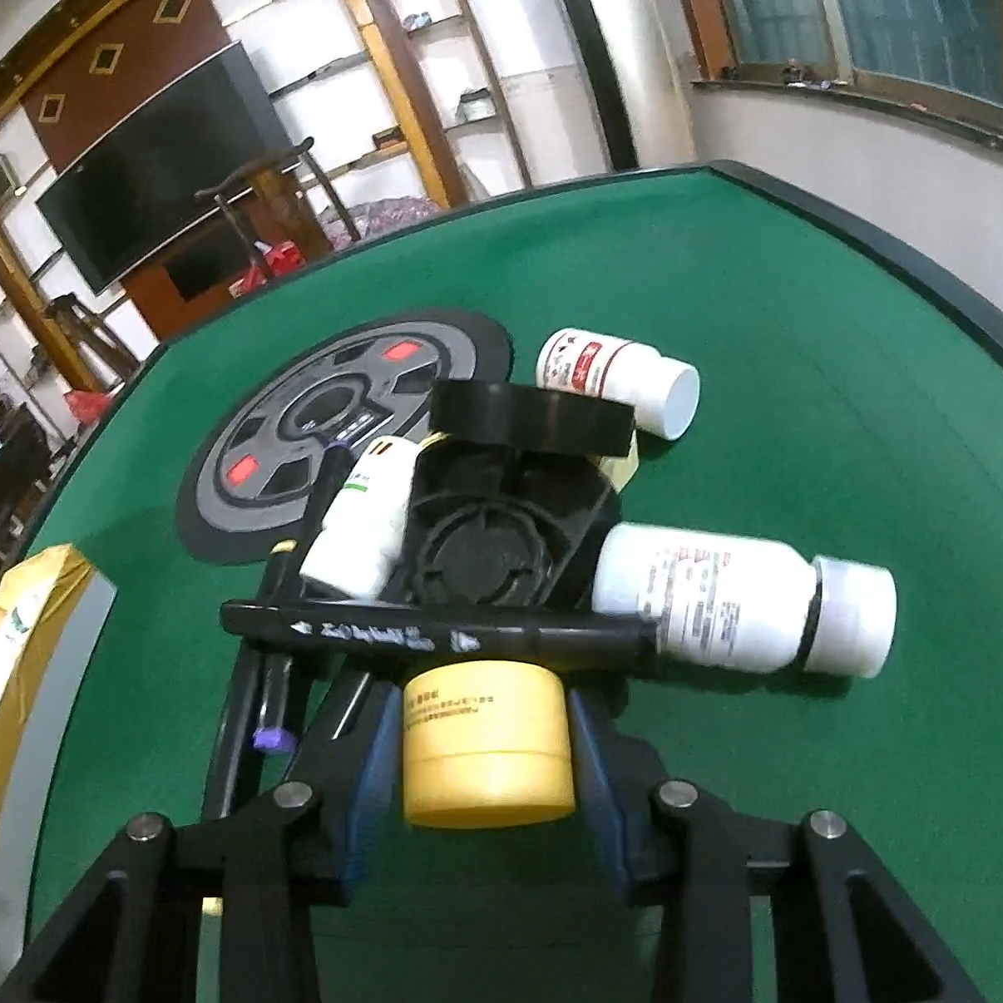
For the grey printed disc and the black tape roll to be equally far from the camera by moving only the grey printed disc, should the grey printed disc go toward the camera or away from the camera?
Toward the camera
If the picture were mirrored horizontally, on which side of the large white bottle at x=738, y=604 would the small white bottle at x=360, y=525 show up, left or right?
Right
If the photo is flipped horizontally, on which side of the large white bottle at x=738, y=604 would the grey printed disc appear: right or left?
Right
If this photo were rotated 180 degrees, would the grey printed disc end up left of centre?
No
